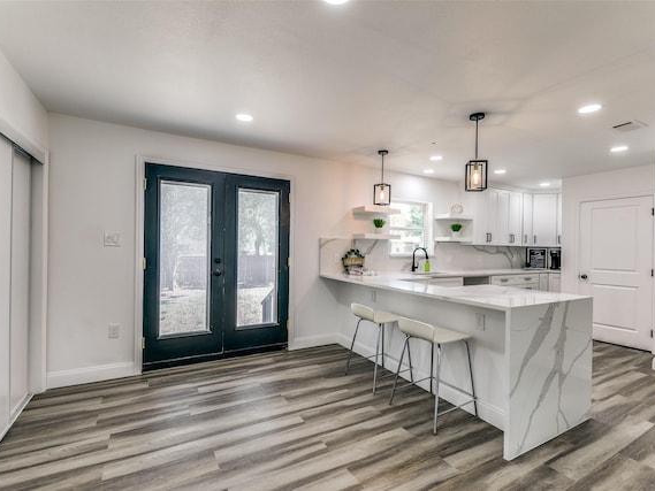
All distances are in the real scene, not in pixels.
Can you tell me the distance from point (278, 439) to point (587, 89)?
323cm

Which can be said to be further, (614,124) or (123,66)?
(614,124)

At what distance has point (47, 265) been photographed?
3119 millimetres

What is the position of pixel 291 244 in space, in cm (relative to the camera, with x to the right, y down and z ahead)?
(-43, -1, 428)

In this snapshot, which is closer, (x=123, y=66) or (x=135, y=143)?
(x=123, y=66)

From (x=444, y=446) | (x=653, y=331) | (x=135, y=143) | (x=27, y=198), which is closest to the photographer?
(x=444, y=446)

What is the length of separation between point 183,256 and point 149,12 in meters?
2.41

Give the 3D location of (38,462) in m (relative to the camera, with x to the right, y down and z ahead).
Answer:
(-1.73, 1.30, 2.13)

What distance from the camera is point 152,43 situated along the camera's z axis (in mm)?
2024

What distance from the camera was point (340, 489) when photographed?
1.88m

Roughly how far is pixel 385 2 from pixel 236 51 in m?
0.93

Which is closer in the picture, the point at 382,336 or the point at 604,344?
the point at 382,336

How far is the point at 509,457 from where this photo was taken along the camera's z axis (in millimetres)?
2122

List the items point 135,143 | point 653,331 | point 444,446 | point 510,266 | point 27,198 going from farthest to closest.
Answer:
point 510,266 → point 653,331 → point 135,143 → point 27,198 → point 444,446

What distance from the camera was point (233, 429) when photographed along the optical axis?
249cm

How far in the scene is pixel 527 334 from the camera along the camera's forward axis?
224cm

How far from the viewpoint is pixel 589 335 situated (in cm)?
261

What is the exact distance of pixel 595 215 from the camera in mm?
4833

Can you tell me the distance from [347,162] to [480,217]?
8.42 feet

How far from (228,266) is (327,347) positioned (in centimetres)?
161

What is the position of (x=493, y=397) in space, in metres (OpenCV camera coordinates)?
(1.23, 1.13, 2.55)

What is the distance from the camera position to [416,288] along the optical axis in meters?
3.04

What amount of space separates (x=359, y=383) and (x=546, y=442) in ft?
4.98
